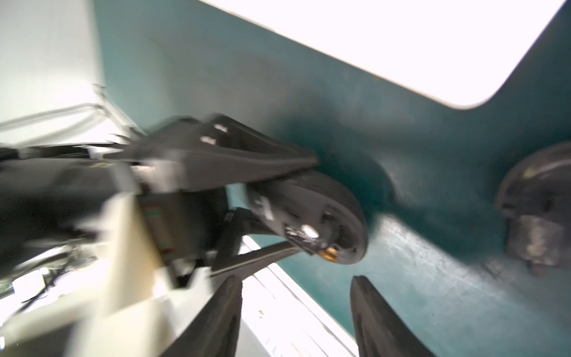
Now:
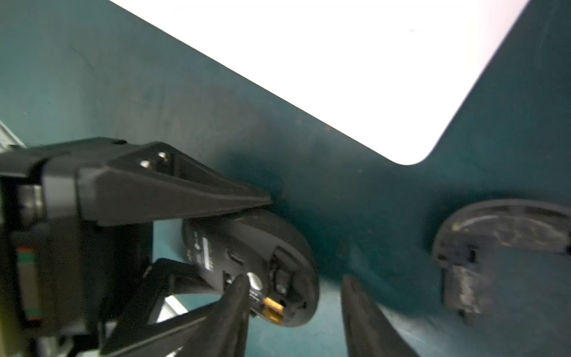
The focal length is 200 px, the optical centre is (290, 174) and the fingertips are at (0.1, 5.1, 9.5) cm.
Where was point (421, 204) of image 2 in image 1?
[486, 150]
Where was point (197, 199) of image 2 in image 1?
[253, 166]
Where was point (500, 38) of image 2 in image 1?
out of view
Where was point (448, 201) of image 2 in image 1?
[523, 143]
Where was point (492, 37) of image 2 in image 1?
out of view
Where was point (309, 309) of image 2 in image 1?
[359, 253]
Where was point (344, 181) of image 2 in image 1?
[395, 131]
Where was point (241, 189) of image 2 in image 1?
[289, 153]
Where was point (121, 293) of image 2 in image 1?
[212, 232]
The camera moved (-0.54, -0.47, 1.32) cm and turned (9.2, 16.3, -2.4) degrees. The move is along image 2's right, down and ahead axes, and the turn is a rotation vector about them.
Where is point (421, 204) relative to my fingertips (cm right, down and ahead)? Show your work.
Match in image 1: (486, 150)
Lens distortion: small
With the camera's turn undone = (486, 150) rotated by (-9.2, -16.3, 2.4) degrees = (397, 190)
Shift in x = 397 - 421 = -24 px
Pixels from centre = 397 - 290 = 107 px
Depth = (focal length * move right - pixels from centre * move ahead) / shift = (200 * (-0.54) - 107 * 1.32) / (-24) = (-108 - 141.24) / (-24) = -249.24 / (-24) = 10.4 cm
Right of the camera = (x - centre x) * depth / focal length = (421 - 290) * 10.4 / 200 = 6.8 cm
Down from the camera = (y - centre y) * depth / focal length = (204 - 174) * 10.4 / 200 = 1.6 cm
Offset = (right, down, depth) - fingertips = (6.8, 1.6, 10.4) - (0.1, 5.1, 9.5) = (6.7, -3.5, 0.9) cm
Between the fingers? no
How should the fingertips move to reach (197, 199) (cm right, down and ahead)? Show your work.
Match in image 1: (253, 166)
Lens distortion: small, but non-square pixels can throw off triangulation
Estimated depth: about 9.3 cm
Right of the camera = (x - centre x) * depth / focal length = (197 - 290) * 9.3 / 200 = -4.3 cm
Down from the camera = (y - centre y) * depth / focal length = (199 - 174) * 9.3 / 200 = 1.2 cm
Offset = (right, down, depth) - fingertips = (-4.3, 1.2, 9.3) - (0.1, 5.1, 9.5) = (-4.4, -3.9, -0.2) cm
Between the fingers? no
